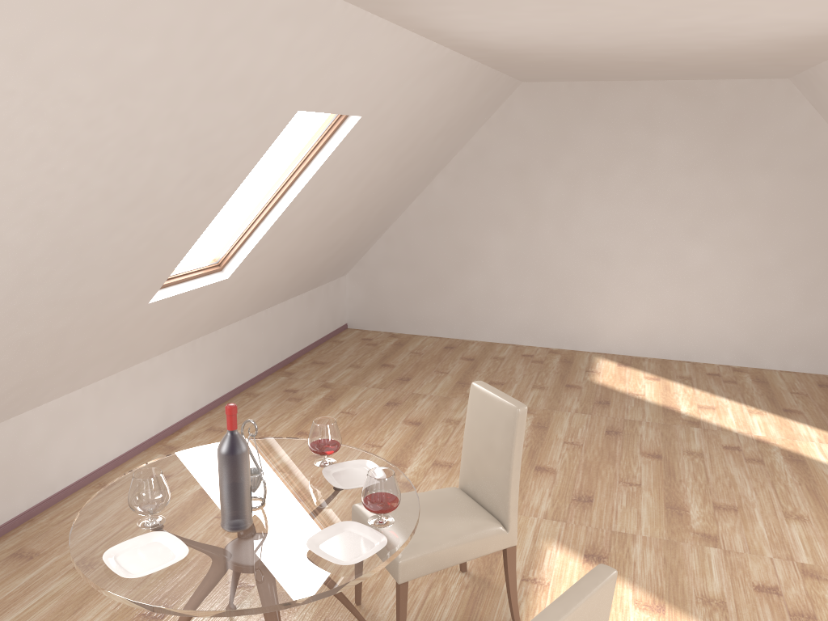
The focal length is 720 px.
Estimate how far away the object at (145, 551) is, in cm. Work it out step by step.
Endpoints: (109, 568), (180, 540)
True span: about 23.9 cm
Span in pixels = sqrt((180 - 109)^2 + (568 - 540)^2) = 76 px
Depth = focal length * true span / span in pixels = 720 * 23.9 / 76 = 226.4 cm
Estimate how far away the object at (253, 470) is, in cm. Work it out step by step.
Endpoints: (247, 419), (261, 508)
True span: about 31.9 cm
Span in pixels = sqrt((261 - 247)^2 + (508 - 419)^2) = 90 px
Depth = focal length * true span / span in pixels = 720 * 31.9 / 90 = 255.2 cm
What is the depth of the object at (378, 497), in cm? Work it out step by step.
Endpoints: (381, 466), (381, 527)
True span: about 20.9 cm
Span in pixels = 527 - 466 = 61 px
Depth = focal length * true span / span in pixels = 720 * 20.9 / 61 = 246.7 cm
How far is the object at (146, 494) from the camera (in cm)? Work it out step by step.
Endpoints: (155, 466), (141, 528)
True span: about 21.2 cm
Span in pixels = sqrt((155 - 141)^2 + (528 - 466)^2) = 64 px
Depth = focal length * true span / span in pixels = 720 * 21.2 / 64 = 238.5 cm
